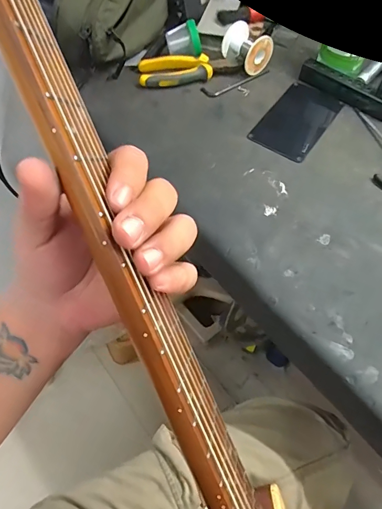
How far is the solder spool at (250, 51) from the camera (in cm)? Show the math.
Edge pixels: (224, 35), (269, 62)
Physical size parallel to the image plane ≈ 7.8 cm
Size in the image = sqrt((269 - 224)^2 + (62 - 35)^2) = 52 px
Focal length ≈ 380 px
Depth = focal length * physical size / size in the image = 380 * 7.8 / 52 = 57.0 cm
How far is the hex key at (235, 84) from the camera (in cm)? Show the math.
Edge pixels: (200, 90), (269, 72)
Physical size parallel to the image plane ≈ 10.6 cm
Size in the image = sqrt((269 - 200)^2 + (90 - 72)^2) = 71 px
Depth = focal length * physical size / size in the image = 380 * 10.6 / 71 = 56.7 cm
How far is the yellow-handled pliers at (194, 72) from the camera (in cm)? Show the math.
Edge pixels: (139, 74), (240, 64)
Physical size parallel to the image plane ≈ 15.0 cm
Size in the image = sqrt((240 - 139)^2 + (74 - 64)^2) = 101 px
Depth = focal length * physical size / size in the image = 380 * 15.0 / 101 = 56.4 cm
